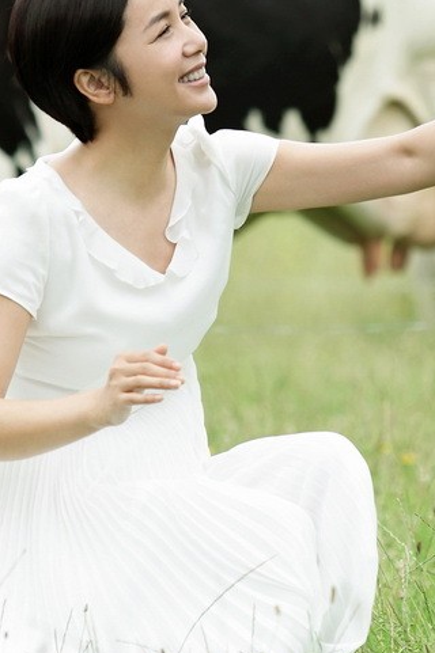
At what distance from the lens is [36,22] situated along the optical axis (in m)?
6.84

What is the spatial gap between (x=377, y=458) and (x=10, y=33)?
4.54m

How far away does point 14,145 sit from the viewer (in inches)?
462

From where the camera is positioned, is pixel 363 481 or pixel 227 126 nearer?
pixel 363 481

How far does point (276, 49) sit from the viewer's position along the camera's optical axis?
1272 centimetres

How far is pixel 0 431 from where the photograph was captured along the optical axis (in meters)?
6.47

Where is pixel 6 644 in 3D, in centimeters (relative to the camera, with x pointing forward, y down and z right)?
(684, 59, -39)

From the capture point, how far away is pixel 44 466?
7000 millimetres

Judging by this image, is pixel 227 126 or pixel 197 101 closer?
pixel 197 101

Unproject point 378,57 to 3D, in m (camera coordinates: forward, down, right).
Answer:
(13.44, -0.99, 0.59)

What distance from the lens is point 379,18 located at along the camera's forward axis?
1332 centimetres

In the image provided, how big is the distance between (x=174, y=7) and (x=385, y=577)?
190cm

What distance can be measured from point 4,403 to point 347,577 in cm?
100

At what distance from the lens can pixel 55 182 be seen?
696 centimetres

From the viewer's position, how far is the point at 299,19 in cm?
1282

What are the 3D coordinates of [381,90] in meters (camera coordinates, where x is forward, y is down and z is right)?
(13.51, -0.87, 0.60)

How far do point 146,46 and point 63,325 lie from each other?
22.3 inches

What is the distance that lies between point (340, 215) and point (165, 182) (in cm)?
672

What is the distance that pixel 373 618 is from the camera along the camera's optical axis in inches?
309

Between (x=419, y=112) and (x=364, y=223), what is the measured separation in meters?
0.50
